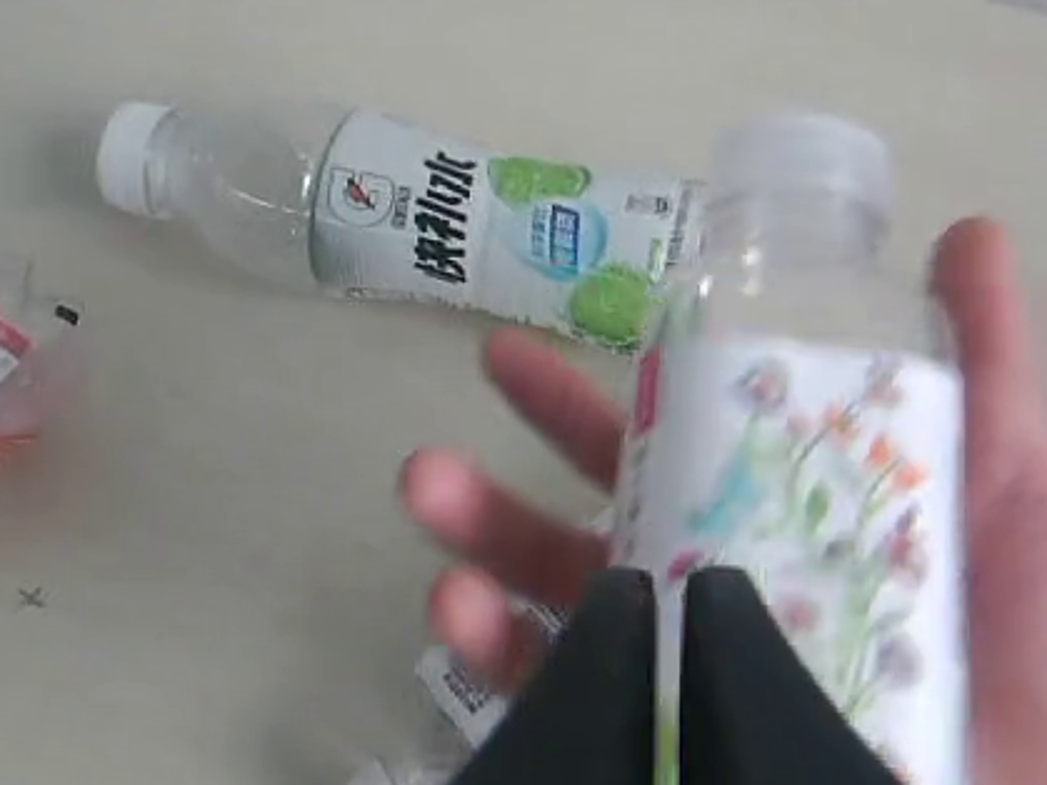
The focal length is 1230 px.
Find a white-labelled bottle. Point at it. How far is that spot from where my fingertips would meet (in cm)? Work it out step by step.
Where the fingertips would meet: at (657, 643), depth: about 12.0 cm
White-labelled bottle: at (353, 203), depth: about 42.1 cm
Forward = object depth - fingertip depth = 42.1 - 12.0 = 30.1 cm
Right of the fingertips: about -10.5 cm
Down from the fingertips: about -7.0 cm
Straight-line distance = sqrt(forward^2 + right^2 + down^2) = sqrt(30.1^2 + (-10.5)^2 + (-7.0)^2) = 32.6 cm
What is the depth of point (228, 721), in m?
0.404
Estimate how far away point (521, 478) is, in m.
0.447
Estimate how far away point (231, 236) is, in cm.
44.3
